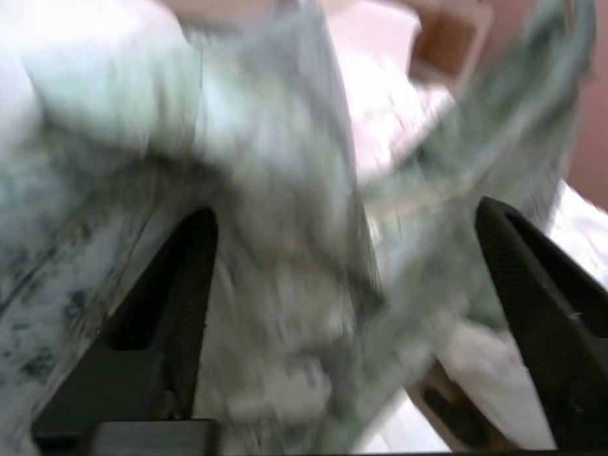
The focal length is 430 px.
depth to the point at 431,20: 236 cm
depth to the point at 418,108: 178 cm
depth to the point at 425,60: 247 cm
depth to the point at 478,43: 231 cm
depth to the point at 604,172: 234 cm
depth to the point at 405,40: 219 cm
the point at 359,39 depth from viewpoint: 203 cm
